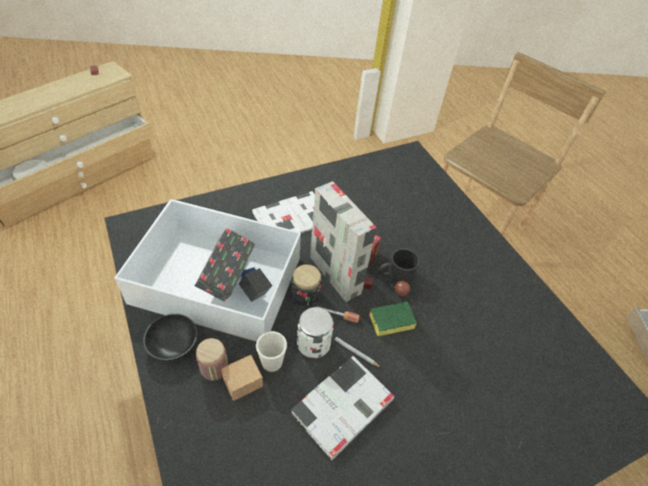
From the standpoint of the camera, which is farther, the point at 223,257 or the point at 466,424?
the point at 223,257

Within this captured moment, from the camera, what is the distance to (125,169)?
2.683 metres

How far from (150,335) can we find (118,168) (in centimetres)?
172.9

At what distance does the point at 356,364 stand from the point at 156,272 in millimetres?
629

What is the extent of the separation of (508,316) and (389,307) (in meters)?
0.350

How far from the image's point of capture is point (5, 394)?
1.824 meters

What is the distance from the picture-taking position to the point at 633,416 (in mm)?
1170

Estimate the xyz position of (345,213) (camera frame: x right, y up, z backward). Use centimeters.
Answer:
(5.3, 7.3, -115.8)

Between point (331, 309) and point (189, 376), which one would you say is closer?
point (189, 376)

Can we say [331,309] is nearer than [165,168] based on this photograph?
Yes

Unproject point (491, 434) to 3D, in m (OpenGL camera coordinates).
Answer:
(0.399, -0.457, -1.117)

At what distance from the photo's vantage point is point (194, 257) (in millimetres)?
1394

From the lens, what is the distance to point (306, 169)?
1.685 metres

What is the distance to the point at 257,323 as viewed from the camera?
1159 mm

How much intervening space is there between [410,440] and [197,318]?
0.610 m

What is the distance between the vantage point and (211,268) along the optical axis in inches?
48.06

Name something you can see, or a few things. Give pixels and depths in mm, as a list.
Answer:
- screwdriver (346,315): 1278 mm
- sponge (392,318): 1271 mm
- box (341,240): 1200 mm
- jar (306,285): 1243 mm

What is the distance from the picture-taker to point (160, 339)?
1211 mm
